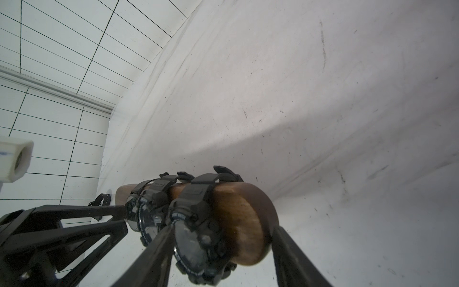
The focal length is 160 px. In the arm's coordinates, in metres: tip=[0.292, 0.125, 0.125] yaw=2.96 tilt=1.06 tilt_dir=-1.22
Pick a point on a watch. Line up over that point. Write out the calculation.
Watch: pixel (201, 253)
Where the gripper would land: (235, 233)
Offset right in the image: about -0.017 m
Offset up in the image: about -0.011 m
Image right, in the arm's axes = (cos(yaw), sin(yaw)) = (cos(2.96), sin(2.96)) = (-0.984, 0.181)
Image up, in the arm's axes = (-sin(yaw), cos(yaw)) = (-0.181, -0.984)
Move = offset right * image right + offset up * image up = -0.017 * (-0.984, 0.181) + (-0.011) * (-0.181, -0.984) = (0.019, 0.008) m
Target = tip + move = (0.292, 0.125) + (0.019, 0.008) = (0.311, 0.133) m
Distance to move = sqrt(0.019^2 + 0.008^2) = 0.021 m
Lined up before moving (within 0.02 m)? 0.021 >= 0.02, so no
